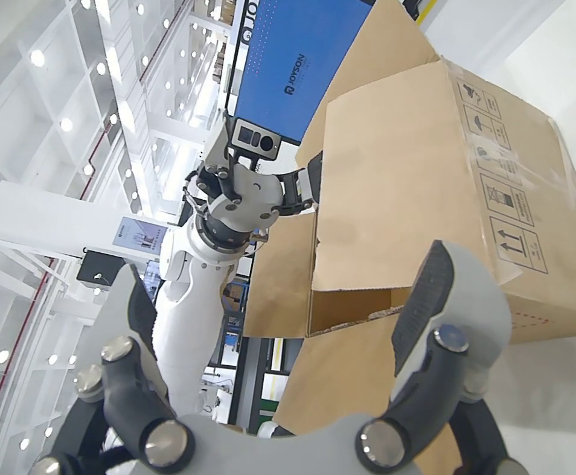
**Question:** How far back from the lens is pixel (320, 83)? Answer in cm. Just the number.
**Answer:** 250.1

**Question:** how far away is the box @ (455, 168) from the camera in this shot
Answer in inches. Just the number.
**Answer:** 8.5

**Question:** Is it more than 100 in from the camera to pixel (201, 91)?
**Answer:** Yes

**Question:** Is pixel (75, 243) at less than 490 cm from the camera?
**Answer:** Yes

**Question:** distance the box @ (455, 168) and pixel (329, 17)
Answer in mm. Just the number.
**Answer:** 2403

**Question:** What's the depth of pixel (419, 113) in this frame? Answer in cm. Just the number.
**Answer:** 24.9

